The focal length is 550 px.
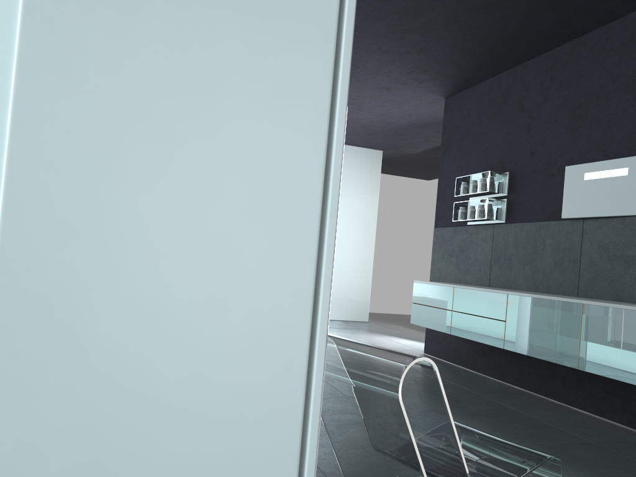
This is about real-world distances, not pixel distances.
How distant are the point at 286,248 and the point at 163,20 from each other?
0.31 meters

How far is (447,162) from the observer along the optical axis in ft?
26.2

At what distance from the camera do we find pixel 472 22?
5624 millimetres

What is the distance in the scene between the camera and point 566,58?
5.90 m

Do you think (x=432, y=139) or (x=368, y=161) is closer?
(x=432, y=139)

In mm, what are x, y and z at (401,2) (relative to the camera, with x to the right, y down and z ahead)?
(812, -2407, 5350)

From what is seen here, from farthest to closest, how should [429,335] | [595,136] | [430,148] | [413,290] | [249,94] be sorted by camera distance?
[430,148] > [429,335] > [413,290] > [595,136] > [249,94]

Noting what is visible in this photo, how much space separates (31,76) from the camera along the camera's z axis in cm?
61

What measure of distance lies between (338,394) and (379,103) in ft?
22.9

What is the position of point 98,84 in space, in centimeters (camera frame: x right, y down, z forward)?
(-25, -19, 63)

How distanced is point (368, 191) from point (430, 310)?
5721 millimetres

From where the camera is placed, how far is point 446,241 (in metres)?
7.79

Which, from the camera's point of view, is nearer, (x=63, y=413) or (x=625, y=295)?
(x=63, y=413)

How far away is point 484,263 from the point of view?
6903 mm

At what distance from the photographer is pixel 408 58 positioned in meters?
6.75

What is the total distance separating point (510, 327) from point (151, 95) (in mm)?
5112

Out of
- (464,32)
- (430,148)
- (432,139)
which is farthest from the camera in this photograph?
(430,148)

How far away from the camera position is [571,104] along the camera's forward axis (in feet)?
19.0

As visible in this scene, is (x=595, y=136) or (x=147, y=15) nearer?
(x=147, y=15)

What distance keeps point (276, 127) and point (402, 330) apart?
10.7m

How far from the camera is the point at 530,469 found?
263 cm

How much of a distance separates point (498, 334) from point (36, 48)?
5.34m

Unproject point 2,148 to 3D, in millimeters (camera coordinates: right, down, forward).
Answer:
(-339, -110, 592)
